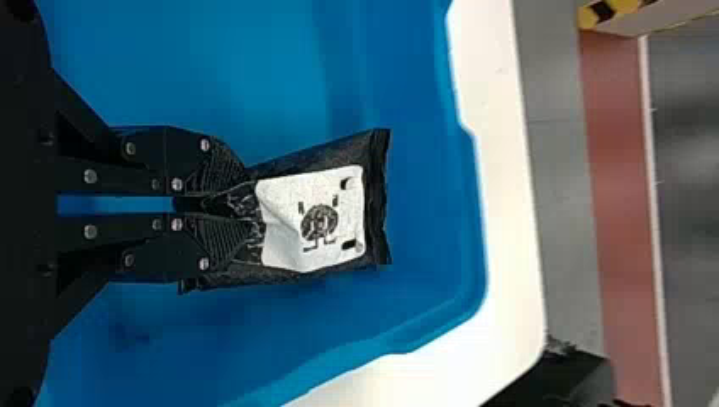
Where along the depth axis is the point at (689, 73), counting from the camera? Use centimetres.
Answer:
300.6 cm.
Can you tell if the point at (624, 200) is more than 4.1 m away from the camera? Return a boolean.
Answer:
False
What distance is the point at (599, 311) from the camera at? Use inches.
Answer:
81.4 in.
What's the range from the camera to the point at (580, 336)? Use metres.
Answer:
1.965 m.
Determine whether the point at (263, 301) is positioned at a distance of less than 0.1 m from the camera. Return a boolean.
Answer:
False
